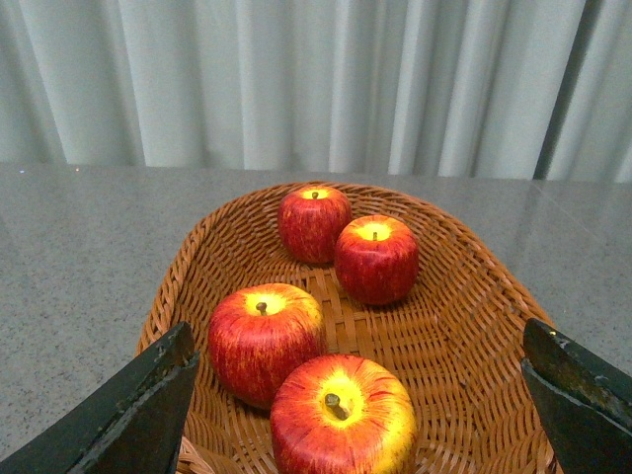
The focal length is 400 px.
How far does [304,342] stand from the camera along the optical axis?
0.215m

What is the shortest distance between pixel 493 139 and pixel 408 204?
0.361 meters

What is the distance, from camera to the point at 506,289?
267 millimetres

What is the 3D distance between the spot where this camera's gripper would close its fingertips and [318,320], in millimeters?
130

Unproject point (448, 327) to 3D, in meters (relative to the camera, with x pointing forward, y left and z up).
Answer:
(0.303, -0.103, -0.065)

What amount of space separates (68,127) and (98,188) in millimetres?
142

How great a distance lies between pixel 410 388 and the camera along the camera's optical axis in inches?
10.24

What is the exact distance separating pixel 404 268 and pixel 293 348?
12.6 centimetres

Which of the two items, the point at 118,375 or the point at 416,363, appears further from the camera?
the point at 416,363

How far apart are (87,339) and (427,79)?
0.560m

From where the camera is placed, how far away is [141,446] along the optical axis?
0.077 m

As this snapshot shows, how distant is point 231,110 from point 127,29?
0.179 meters

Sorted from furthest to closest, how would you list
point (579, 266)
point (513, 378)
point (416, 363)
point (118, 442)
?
point (579, 266)
point (416, 363)
point (513, 378)
point (118, 442)

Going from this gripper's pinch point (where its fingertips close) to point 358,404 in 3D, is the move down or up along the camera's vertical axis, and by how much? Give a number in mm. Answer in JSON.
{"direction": "down", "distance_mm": 51}

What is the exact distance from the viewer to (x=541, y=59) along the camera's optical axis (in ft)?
1.862

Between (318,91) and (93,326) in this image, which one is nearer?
(93,326)

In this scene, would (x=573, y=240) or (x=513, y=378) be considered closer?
(x=513, y=378)

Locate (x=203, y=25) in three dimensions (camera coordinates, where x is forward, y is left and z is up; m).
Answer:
(0.589, 0.168, 0.328)

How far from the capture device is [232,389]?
0.222 m

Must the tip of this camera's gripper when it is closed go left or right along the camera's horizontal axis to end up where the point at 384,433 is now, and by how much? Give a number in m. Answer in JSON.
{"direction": "right", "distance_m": 0.020}

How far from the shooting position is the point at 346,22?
551mm

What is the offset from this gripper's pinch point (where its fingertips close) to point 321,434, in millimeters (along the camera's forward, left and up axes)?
(64, 6, -60)

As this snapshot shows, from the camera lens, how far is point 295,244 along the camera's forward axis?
1.183ft

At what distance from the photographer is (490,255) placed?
299mm

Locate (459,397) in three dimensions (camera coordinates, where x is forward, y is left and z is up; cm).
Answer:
(25.3, -9.3, -10.0)

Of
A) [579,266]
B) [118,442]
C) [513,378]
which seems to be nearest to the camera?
[118,442]

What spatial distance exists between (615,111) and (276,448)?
72.8cm
